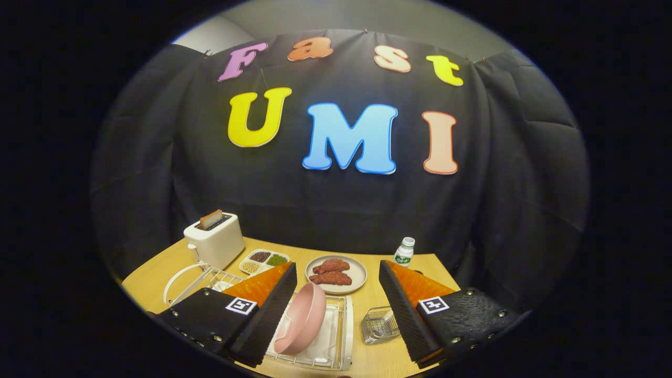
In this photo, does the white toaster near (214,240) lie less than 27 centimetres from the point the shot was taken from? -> no
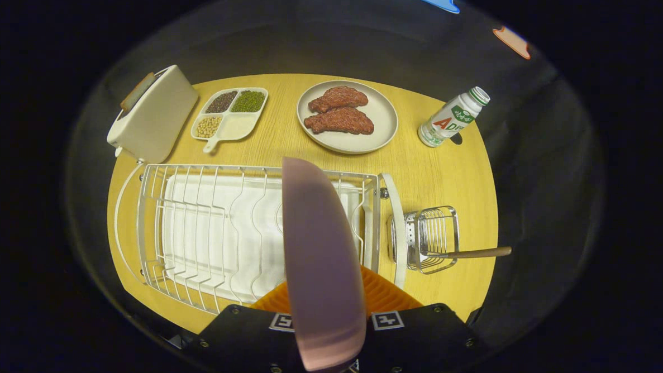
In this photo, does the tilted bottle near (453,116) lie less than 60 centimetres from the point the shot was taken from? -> yes
